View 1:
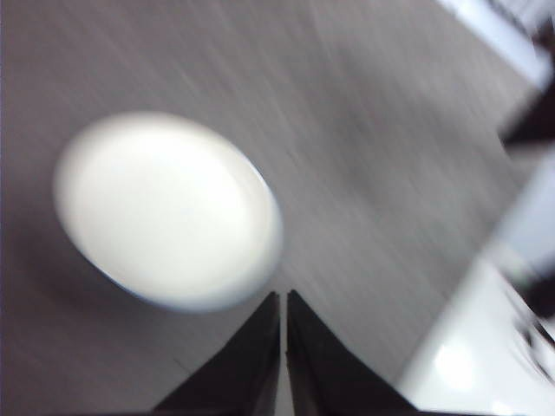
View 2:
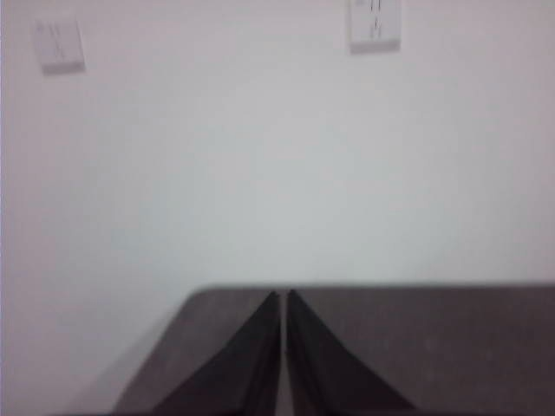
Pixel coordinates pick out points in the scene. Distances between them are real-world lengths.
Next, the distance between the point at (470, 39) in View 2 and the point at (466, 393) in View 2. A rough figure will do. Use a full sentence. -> distance from the point at (470, 39) in View 2 to the point at (466, 393) in View 2 is roughly 55 centimeters
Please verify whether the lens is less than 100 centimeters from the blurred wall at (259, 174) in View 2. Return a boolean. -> True
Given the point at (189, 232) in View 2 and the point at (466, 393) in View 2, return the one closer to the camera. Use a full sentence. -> Of the point at (189, 232) in View 2 and the point at (466, 393) in View 2, the lower depth value goes to the point at (466, 393) in View 2.
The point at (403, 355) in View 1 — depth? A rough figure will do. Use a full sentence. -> Measured from the camera, the point at (403, 355) in View 1 is 42 centimeters away.
